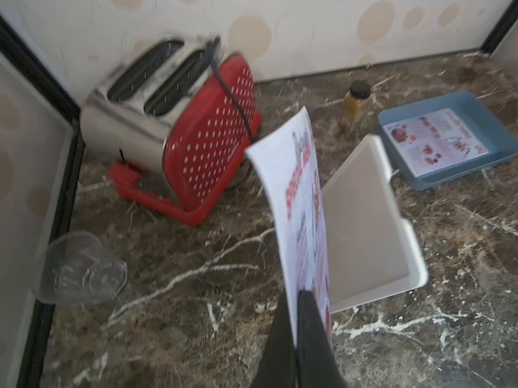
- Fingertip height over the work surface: 34.3 centimetres.
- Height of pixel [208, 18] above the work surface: 14.6 centimetres.
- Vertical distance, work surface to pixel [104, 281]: 2.2 centimetres.
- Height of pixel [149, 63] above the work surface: 19.5 centimetres.
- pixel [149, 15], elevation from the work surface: 16.4 centimetres.
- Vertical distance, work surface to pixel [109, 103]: 19.1 centimetres.
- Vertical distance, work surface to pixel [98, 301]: 1.6 centimetres.
